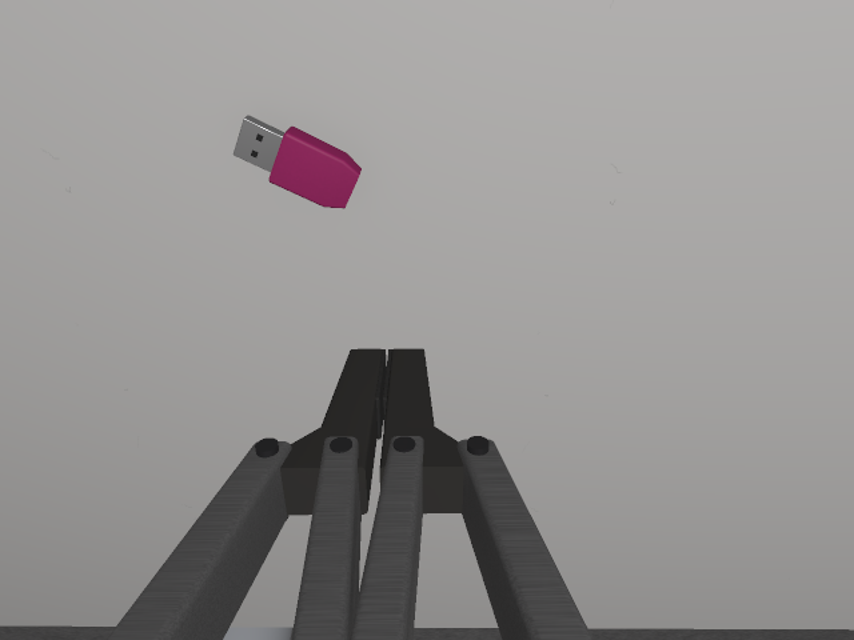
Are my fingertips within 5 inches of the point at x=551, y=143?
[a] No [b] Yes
b
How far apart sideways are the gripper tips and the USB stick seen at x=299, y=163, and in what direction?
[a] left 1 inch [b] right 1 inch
a
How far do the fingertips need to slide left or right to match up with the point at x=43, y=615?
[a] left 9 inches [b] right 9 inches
a
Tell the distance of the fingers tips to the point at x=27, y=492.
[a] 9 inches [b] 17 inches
a
